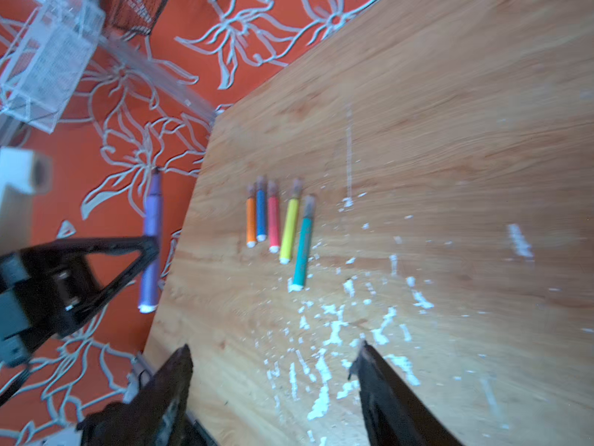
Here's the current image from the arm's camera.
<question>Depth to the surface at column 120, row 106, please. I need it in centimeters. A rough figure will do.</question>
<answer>About 65 cm.</answer>
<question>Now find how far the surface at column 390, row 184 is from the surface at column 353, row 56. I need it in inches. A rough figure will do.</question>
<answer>Around 10 in.</answer>
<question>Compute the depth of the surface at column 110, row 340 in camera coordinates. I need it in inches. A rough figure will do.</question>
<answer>24 in, roughly.</answer>
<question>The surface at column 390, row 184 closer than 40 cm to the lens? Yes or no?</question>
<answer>Yes.</answer>
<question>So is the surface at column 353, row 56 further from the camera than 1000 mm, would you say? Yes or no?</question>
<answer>No.</answer>
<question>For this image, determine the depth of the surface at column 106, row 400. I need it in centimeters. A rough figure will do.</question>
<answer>60 cm.</answer>
